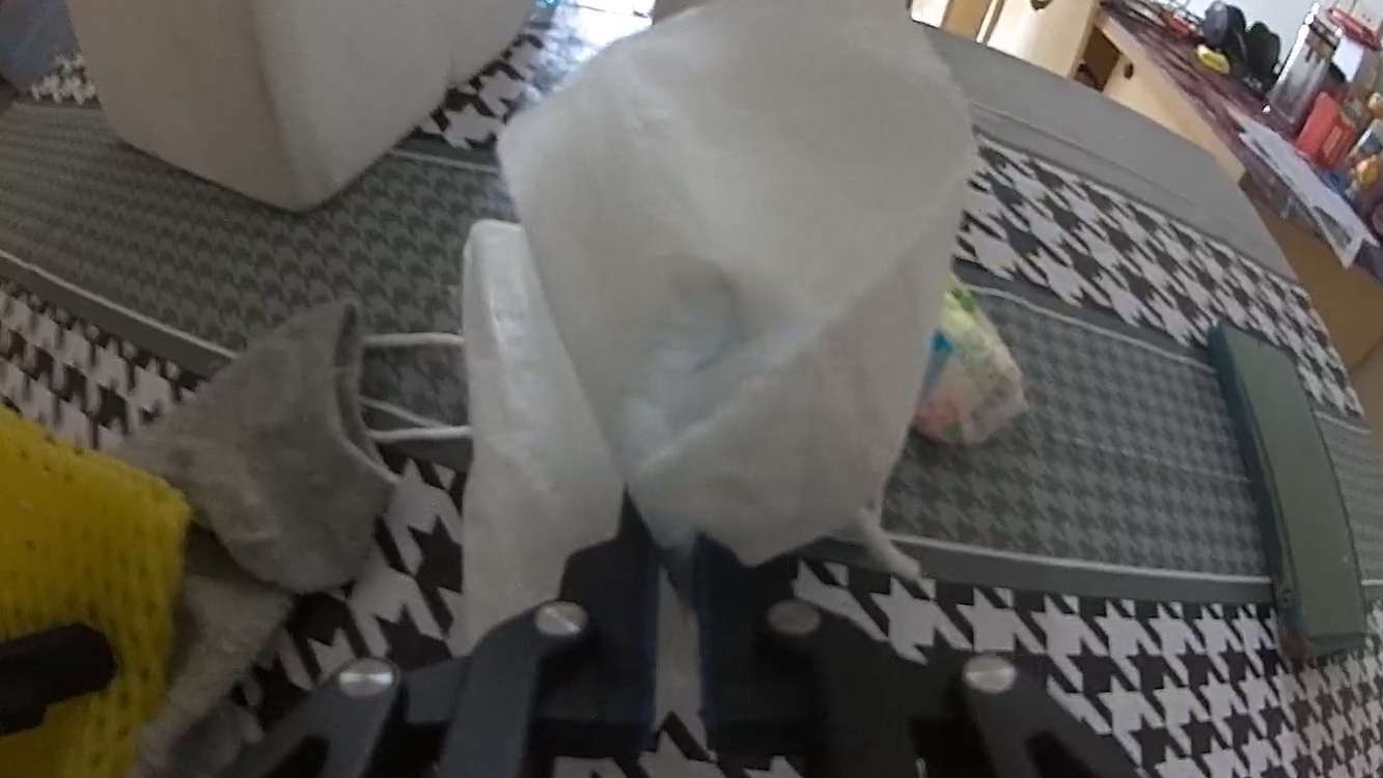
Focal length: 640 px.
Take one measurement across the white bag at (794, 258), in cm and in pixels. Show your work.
Real size ≈ 6.6 cm
Endpoints: (566, 349), (963, 192)
Apparent size = sqrt((963 - 566)^2 + (349 - 192)^2) = 427 px
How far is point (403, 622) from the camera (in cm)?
12.0
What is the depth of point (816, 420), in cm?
8.8
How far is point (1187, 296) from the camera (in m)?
0.25
